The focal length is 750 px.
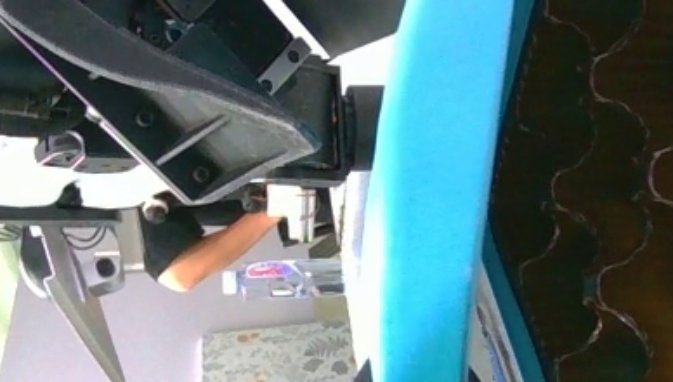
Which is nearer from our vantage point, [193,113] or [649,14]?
[649,14]

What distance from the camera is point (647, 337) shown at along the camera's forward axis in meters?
0.204

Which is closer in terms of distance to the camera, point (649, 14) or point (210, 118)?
point (649, 14)

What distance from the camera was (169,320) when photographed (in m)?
2.660

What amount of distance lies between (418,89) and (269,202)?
1.557 m

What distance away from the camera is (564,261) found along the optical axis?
10.11 inches

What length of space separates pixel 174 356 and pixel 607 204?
8.080 ft

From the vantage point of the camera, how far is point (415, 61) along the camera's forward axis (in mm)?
77

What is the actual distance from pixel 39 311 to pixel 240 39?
2.551 metres

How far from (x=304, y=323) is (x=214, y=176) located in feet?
7.821

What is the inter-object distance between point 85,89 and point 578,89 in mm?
180

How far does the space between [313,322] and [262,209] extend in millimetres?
1107

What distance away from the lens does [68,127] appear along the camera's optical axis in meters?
0.404

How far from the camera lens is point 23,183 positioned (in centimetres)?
59.4

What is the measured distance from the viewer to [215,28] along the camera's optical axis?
0.338 meters

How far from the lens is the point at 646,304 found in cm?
20.6

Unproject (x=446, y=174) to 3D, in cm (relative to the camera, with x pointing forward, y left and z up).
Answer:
(7.5, -1.1, 0.2)

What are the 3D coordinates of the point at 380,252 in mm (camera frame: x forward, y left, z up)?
(77, -5, -6)

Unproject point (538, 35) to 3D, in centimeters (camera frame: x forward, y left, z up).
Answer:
(25.3, -6.8, 5.2)

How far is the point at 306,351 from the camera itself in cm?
254.9
